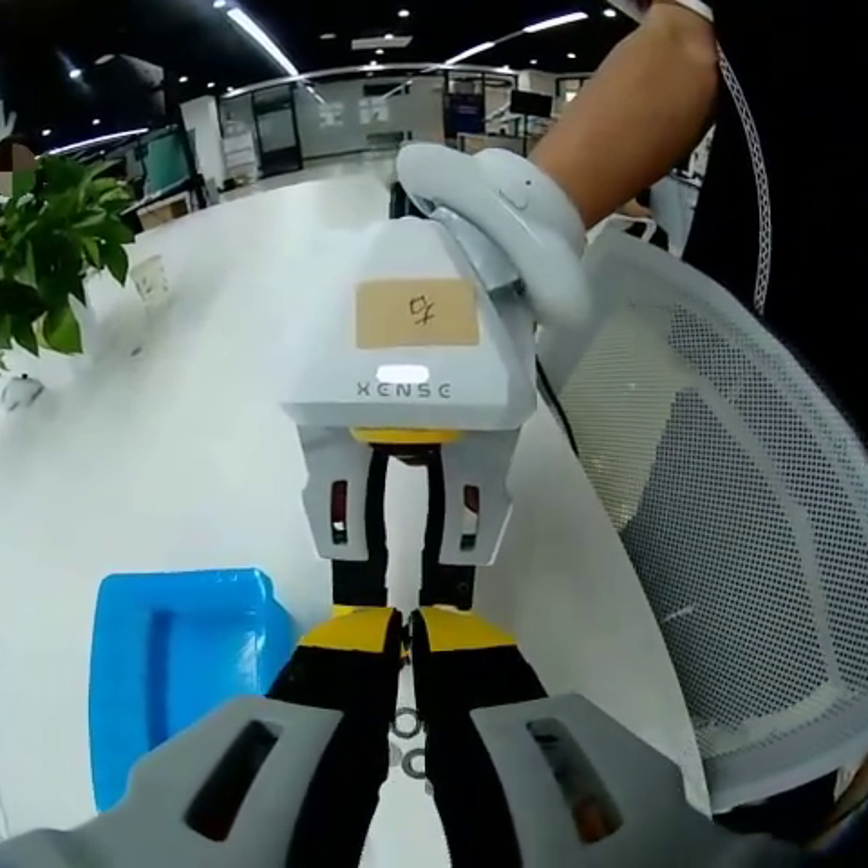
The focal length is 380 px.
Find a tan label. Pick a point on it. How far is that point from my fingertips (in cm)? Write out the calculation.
Where the fingertips would meet: at (415, 615), depth ~ 11.6 cm
Tan label: at (415, 311), depth ~ 7.9 cm
Forward = object depth - fingertip depth = 7.9 - 11.6 = -3.7 cm
Right of the fingertips ~ -0.1 cm
Down from the fingertips ~ -8.5 cm
Distance = sqrt(forward**2 + right**2 + down**2) = sqrt((-3.7)**2 + (-0.1)**2 + (-8.5)**2) = 9.3 cm
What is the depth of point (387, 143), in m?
4.573
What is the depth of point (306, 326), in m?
0.079
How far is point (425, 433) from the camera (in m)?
0.089
